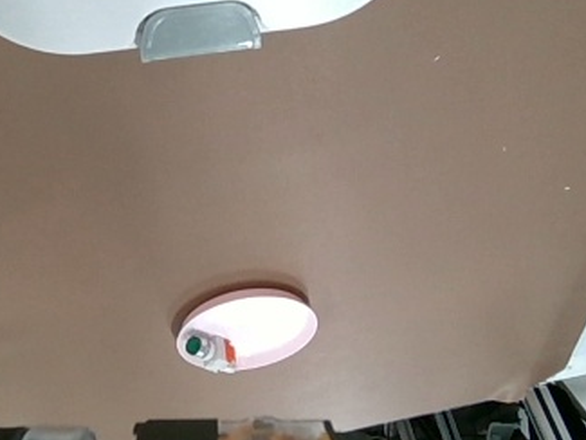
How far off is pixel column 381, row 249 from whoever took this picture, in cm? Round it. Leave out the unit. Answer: 85
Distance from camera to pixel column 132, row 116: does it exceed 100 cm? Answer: No
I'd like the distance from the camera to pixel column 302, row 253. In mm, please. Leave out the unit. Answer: 825
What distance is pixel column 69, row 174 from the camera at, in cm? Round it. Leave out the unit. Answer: 64
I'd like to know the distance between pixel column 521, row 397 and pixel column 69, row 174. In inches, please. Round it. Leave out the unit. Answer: 41
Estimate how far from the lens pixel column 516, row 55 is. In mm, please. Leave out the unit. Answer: 649
